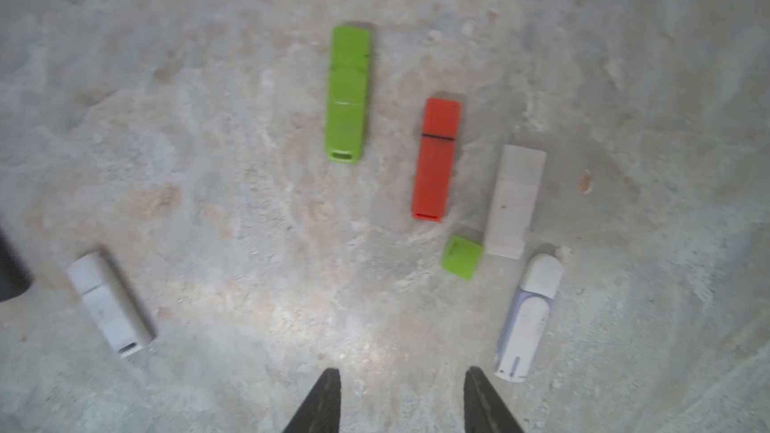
the red drive located at <437, 160> range from camera:
15.0 centimeters
finger alignment to the red drive located at <437, 160>:
Right: 1.6 centimeters, up: 4.1 centimeters
the white drive located at <514, 201> sideways correction:
Right: 5.5 centimeters
the lilac-white drive located at <526, 320> distance (gripper tips):
9.0 centimeters
gap fingertips the capped green drive located at <348, 94>:
11.7 centimeters
fingertip plane to the white drive located at <514, 201>:
7.5 centimeters
